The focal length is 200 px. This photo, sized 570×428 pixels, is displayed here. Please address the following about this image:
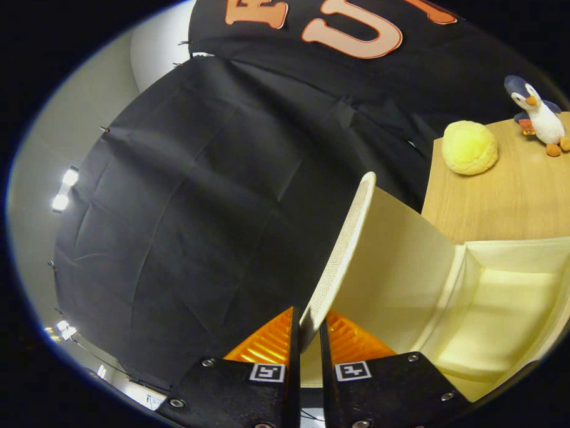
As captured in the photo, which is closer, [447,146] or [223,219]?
[447,146]

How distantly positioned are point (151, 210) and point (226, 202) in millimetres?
313

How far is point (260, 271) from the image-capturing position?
0.765m

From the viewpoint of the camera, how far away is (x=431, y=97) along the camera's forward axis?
0.521 meters

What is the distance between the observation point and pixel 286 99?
32.70 inches

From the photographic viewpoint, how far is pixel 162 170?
712 mm

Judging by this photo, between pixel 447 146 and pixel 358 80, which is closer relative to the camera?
pixel 447 146

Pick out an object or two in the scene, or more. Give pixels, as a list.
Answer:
- storage box (515,292)
- counter (524,192)

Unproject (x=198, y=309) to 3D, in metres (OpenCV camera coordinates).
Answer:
(-0.357, 0.424, 0.678)

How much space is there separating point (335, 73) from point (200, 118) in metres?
0.629

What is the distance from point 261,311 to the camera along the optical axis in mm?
743

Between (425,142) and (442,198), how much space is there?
1.733 feet

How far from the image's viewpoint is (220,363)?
61 mm

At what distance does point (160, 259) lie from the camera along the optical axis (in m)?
0.668

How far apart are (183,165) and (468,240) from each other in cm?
96.6

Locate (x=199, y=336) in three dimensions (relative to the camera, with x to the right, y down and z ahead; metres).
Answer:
(-0.374, 0.568, 0.656)

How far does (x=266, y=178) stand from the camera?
80.7 centimetres

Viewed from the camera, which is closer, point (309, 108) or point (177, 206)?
point (177, 206)
